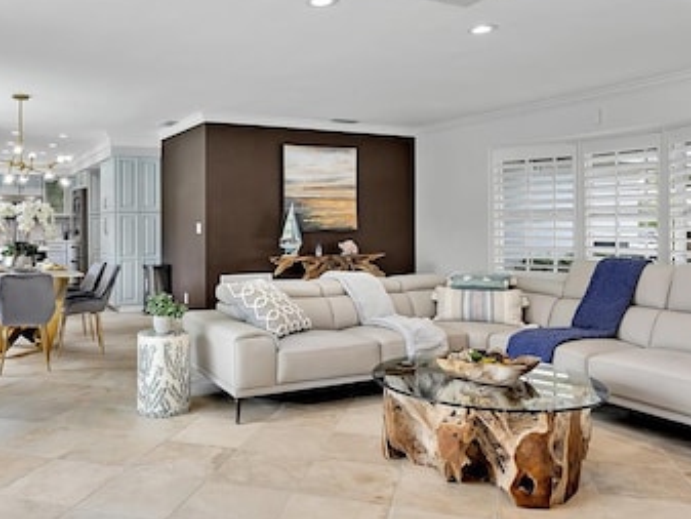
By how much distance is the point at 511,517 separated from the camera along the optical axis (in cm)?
280

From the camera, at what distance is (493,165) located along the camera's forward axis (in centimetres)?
725

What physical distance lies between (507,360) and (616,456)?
768mm

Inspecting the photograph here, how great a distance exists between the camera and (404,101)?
6430mm

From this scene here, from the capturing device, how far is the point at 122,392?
4485 millimetres

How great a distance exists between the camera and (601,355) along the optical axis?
4139mm

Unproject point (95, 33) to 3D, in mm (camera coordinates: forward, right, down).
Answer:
(3948, -1648, -1486)

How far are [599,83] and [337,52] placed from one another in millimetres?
2543

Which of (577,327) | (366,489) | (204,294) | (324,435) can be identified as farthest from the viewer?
(204,294)

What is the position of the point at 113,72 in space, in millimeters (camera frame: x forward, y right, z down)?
(4956, -1906, -1533)

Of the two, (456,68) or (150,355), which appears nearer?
(150,355)

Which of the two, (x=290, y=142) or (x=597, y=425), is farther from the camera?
(x=290, y=142)

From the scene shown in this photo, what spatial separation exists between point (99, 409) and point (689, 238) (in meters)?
4.89

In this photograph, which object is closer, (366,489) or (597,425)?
(366,489)

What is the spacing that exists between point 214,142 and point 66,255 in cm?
641

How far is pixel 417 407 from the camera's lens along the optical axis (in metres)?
3.27

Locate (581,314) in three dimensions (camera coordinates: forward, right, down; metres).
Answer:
(4.93, 1.67, 0.39)

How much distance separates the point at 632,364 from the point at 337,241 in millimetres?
4122

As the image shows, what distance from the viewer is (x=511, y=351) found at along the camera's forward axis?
468cm

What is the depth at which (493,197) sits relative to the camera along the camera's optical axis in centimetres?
727

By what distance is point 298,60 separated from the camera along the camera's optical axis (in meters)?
4.78

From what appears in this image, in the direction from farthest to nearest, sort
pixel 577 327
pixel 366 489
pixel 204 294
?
pixel 204 294
pixel 577 327
pixel 366 489

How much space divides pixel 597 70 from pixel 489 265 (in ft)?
8.24
